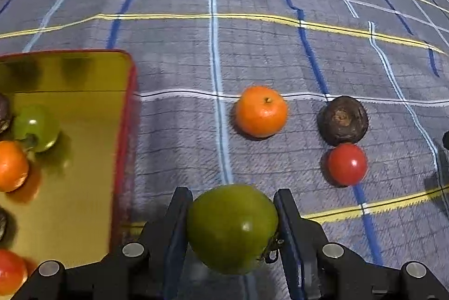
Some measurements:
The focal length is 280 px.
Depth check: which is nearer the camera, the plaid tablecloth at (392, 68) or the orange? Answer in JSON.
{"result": "orange"}
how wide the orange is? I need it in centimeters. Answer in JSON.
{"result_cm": 3.8}
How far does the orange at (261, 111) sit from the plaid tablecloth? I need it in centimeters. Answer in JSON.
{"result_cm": 20.7}
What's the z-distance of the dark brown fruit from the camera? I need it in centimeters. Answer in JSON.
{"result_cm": 21.7}
